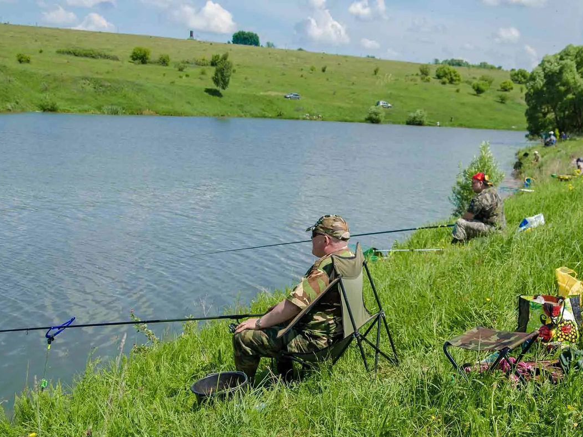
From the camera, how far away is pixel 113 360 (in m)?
6.66

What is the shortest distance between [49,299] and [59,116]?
167ft

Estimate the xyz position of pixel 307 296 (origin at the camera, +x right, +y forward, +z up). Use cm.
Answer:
(12, 462, -58)

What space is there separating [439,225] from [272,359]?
8594 millimetres

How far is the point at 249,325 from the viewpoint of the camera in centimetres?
493

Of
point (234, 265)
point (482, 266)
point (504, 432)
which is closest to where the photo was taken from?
point (504, 432)

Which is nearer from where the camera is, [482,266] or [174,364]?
[174,364]

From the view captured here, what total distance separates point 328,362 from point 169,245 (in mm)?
8708

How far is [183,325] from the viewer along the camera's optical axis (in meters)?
8.06

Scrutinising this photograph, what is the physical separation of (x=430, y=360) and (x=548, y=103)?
49.1 meters

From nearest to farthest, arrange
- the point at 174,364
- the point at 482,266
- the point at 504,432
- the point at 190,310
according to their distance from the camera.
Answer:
1. the point at 504,432
2. the point at 174,364
3. the point at 482,266
4. the point at 190,310

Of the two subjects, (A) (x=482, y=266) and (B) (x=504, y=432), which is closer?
(B) (x=504, y=432)

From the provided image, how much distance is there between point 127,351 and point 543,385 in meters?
5.28

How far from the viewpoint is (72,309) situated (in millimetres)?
9164

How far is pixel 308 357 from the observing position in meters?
4.84

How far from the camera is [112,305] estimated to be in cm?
936

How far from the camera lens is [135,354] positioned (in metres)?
6.83

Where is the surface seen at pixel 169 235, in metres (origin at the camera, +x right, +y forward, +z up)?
(-2.81, 14.06, -0.38)

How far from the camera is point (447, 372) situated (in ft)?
13.8

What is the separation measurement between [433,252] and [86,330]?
17.4 ft

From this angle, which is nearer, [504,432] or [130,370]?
[504,432]

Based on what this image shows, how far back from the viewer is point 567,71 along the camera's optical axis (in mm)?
46635

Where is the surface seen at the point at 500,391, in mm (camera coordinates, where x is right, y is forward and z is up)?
(1308, 3872, -1086)
